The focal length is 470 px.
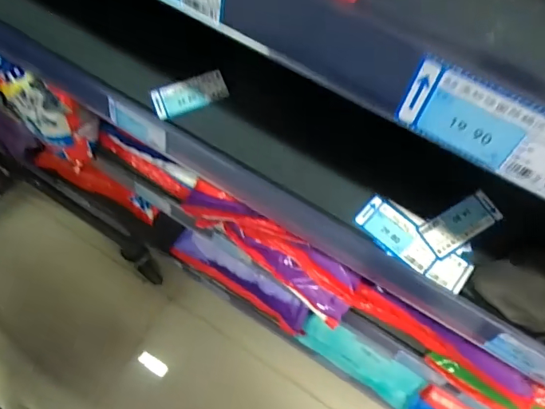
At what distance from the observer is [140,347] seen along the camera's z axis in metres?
1.317

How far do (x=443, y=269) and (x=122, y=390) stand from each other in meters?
1.097

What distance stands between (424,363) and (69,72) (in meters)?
0.641

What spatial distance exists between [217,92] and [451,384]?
554 mm

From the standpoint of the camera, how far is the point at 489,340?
17.62 inches

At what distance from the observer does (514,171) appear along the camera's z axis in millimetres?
220

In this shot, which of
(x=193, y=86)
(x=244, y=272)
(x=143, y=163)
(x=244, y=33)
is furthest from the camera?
(x=244, y=272)

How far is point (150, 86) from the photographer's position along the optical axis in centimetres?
53.2

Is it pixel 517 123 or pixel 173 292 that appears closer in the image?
pixel 517 123

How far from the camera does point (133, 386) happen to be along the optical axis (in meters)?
1.282

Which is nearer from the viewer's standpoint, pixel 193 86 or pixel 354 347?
pixel 193 86

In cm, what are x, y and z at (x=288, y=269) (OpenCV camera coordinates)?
(2.5, 10.3, 73.9)

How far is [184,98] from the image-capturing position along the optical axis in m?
0.517

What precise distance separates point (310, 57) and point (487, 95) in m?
0.088

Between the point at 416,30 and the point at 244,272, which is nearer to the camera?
the point at 416,30

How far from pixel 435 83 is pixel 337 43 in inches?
2.02

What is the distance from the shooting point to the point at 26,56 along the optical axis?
1.932ft

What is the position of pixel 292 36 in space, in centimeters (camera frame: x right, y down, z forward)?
(1.0, -8.6, 24.0)

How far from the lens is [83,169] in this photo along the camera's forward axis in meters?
1.128

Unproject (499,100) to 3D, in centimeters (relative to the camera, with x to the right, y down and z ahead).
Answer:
(9.9, -4.5, 20.4)

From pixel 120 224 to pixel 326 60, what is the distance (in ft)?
3.385

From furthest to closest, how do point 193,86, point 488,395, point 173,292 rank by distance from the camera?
point 173,292, point 488,395, point 193,86

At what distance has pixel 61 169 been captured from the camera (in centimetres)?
116.2
